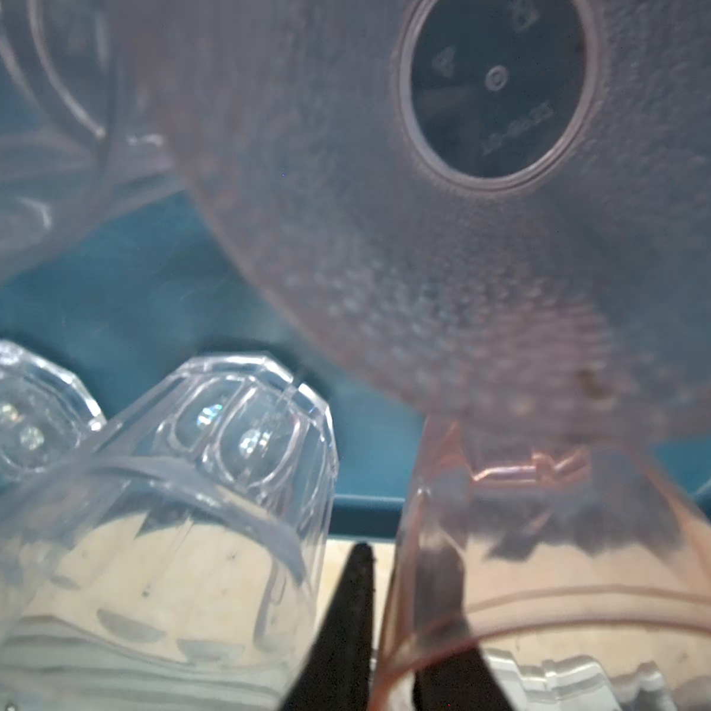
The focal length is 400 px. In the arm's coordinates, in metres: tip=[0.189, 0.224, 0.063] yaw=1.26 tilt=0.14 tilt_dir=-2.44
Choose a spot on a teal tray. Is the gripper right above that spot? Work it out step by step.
Teal tray: at (368, 479)
Spot straight below the gripper: (406, 439)
Offset right in the image ≈ -0.014 m
Offset up in the image ≈ -0.019 m
Image right, in the arm's axes = (cos(yaw), sin(yaw)) = (cos(1.26), sin(1.26)) = (0.306, 0.952)
Image up, in the arm's axes = (-sin(yaw), cos(yaw)) = (-0.952, 0.306)
Move = offset right × image right + offset up × image up = -0.014 × (0.306, 0.952) + (-0.019) × (-0.952, 0.306) = (0.014, -0.019) m
Target = tip + move = (0.189, 0.224) + (0.014, -0.019) = (0.203, 0.205) m
Distance to move = √(0.014² + (-0.019)²) = 0.024 m
Lined up (within 0.02 m)? 0.024 ≥ 0.02, so no
